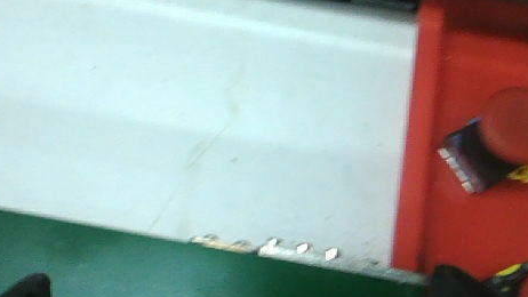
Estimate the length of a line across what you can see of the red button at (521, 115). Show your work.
Real size ~ 3.6 cm
Edge pixels: (521, 88), (521, 163)
Size in the image = 163 - 88 = 75 px
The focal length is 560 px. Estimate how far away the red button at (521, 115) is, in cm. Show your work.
Distance from the camera = focal length * real size / size in the image = 560 * 3.6 / 75 = 26.9 cm
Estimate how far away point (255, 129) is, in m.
0.35
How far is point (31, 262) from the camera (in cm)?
26.7
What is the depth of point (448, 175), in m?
0.33
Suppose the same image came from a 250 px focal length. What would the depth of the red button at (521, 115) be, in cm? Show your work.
Distance from the camera = focal length * real size / size in the image = 250 * 3.6 / 75 = 12.0 cm
